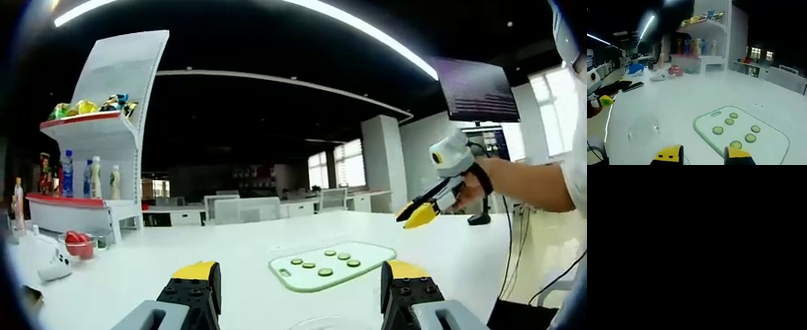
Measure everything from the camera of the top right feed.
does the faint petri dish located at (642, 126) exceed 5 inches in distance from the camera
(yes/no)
yes
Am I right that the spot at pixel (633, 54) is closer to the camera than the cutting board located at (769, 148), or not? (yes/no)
no
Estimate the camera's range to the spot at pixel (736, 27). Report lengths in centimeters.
270.2 centimeters
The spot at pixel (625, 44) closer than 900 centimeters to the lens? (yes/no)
yes
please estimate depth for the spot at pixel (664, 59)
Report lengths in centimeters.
128.7 centimeters
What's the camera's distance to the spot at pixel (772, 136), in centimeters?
22.0 centimeters
